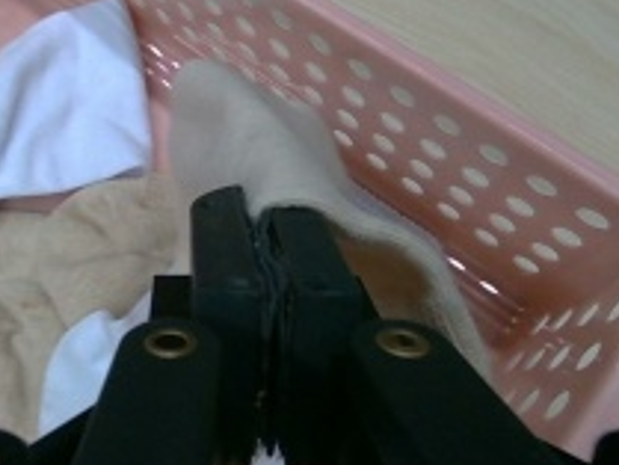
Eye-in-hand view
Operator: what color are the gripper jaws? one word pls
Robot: Black
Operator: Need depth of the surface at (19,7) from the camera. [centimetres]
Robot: 27.7
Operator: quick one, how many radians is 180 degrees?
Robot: π, about 3.14 rad
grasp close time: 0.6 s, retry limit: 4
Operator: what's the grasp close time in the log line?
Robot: 0.6 s
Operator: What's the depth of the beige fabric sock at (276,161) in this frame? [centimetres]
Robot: 12.2
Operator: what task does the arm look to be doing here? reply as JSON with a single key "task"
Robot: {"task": "handling socks in a basket"}
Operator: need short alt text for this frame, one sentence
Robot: A gripper closes on a beige sock among other fabric items in a perforated plastic basket.
